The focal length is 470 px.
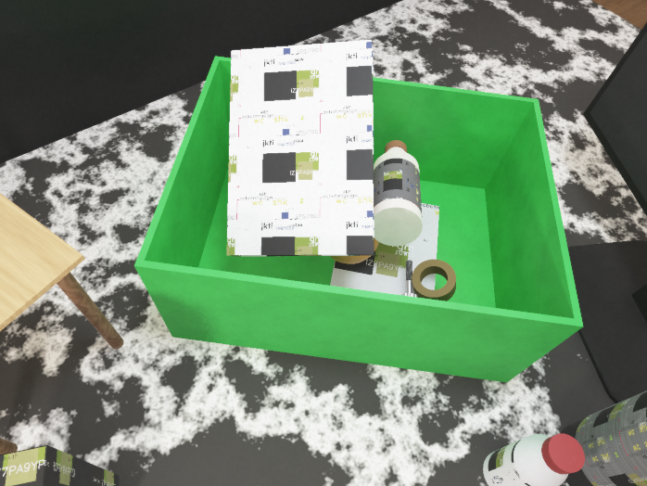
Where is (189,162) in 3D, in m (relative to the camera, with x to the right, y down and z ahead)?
(-0.146, -0.087, 0.515)

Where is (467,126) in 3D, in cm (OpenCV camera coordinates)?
(18.9, -15.2, 61.9)

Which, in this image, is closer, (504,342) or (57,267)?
(57,267)

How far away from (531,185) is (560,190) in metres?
0.219

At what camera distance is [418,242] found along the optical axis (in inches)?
24.48

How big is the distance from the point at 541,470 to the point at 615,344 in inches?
10.14

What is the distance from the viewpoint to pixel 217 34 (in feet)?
2.486

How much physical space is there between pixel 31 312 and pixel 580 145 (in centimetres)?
84.4

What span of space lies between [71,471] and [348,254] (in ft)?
0.982

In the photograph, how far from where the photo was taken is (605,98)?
0.626m

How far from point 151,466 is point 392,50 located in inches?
30.63

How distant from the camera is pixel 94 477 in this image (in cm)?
41.2

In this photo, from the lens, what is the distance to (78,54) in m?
0.641

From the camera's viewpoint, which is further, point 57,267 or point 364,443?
point 364,443

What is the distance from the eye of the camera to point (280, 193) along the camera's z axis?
0.479 meters

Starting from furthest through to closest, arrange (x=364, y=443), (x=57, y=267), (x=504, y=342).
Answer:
(x=364, y=443), (x=504, y=342), (x=57, y=267)

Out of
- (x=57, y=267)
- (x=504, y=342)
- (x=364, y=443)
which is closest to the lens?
(x=57, y=267)

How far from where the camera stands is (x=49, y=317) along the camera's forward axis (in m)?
0.564

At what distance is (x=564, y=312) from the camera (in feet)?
1.443

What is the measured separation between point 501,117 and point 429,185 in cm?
14.9

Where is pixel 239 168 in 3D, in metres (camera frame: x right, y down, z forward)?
(-0.087, -0.077, 0.489)

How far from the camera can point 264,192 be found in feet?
1.581
